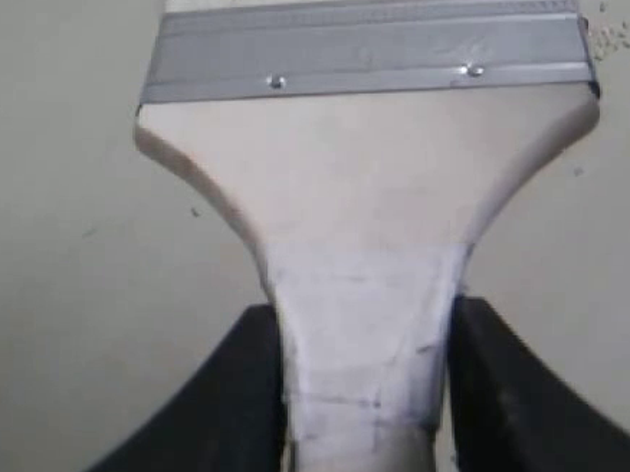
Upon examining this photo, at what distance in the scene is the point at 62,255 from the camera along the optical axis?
0.313 metres

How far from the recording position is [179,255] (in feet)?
1.041

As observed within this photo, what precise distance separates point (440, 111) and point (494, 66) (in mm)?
13

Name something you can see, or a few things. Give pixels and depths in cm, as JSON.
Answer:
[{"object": "paint brush", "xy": [366, 169], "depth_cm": 11.1}]

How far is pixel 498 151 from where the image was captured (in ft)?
0.361

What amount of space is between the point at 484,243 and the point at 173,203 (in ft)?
0.464

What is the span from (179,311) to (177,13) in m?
0.207

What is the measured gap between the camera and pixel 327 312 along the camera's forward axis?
0.104m

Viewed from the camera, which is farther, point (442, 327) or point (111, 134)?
point (111, 134)

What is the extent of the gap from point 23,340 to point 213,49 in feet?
0.766

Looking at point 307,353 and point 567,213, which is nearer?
point 307,353

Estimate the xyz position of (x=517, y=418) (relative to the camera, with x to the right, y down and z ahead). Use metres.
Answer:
(0.021, 0.019, 0.076)

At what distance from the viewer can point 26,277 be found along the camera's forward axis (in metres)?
0.314

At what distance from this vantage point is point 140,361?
0.317 meters

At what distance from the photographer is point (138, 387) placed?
1.044 ft

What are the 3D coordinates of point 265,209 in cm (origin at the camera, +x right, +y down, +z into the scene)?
(-0.8, -0.4, 11.1)

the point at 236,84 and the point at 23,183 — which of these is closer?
the point at 236,84

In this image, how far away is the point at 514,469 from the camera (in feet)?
0.241
